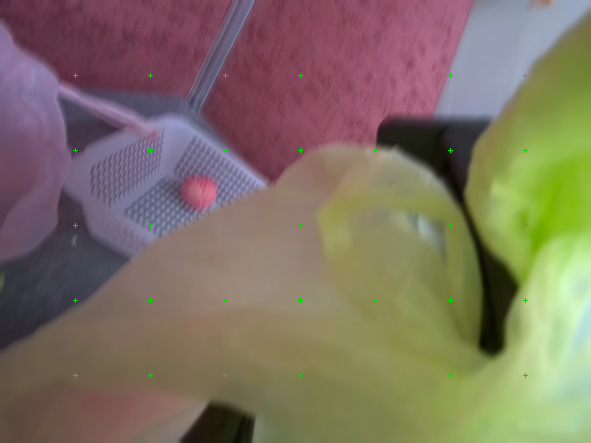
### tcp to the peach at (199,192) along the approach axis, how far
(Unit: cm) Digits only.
37.3

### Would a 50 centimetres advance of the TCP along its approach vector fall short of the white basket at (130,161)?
No

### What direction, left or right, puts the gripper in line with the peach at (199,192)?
left

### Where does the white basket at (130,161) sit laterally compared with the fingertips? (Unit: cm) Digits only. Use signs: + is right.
-29.5

